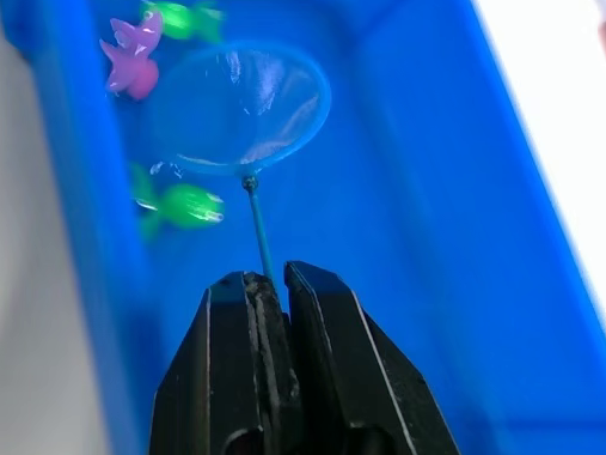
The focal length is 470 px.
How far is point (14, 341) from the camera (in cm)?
15.2
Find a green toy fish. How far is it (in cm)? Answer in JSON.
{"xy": [201, 20], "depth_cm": 20.4}
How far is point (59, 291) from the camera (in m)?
0.163
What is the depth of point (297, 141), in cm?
17.1
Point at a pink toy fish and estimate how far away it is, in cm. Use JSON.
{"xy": [134, 74], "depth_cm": 18.3}
